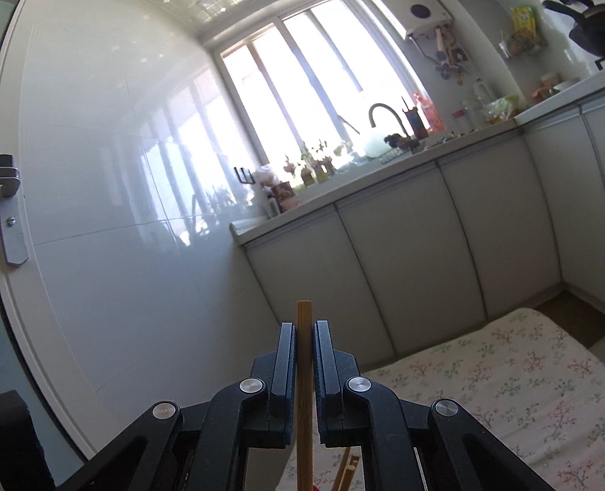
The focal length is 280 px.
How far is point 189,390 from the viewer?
56.4cm

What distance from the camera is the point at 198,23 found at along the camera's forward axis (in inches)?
51.34

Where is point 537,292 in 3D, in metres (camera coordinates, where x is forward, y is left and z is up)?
(0.815, -0.908, -0.146)

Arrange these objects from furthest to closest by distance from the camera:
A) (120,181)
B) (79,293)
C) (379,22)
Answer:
1. (379,22)
2. (120,181)
3. (79,293)

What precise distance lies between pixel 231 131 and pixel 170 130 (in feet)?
1.871

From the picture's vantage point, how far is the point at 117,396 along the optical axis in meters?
0.390

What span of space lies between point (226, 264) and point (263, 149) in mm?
964

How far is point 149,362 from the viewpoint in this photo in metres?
0.500

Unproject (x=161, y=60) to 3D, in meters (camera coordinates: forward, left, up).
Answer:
(0.932, 0.647, 0.886)

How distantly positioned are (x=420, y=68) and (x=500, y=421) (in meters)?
1.602

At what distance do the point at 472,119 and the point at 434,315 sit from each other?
3.283 feet

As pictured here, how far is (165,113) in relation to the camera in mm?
864

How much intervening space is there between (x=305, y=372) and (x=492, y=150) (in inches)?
40.53

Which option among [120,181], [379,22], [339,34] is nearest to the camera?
[120,181]

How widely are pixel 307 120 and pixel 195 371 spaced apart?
1436 mm

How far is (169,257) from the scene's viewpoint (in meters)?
0.685

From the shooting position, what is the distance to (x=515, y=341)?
0.426 m

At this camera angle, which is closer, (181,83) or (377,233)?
(377,233)

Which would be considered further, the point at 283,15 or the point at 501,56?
the point at 283,15

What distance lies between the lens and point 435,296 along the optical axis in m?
0.921

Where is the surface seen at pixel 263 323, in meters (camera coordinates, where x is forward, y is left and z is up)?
(0.988, 0.145, -0.246)

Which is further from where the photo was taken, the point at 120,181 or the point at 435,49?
the point at 435,49

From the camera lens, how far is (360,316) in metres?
1.001
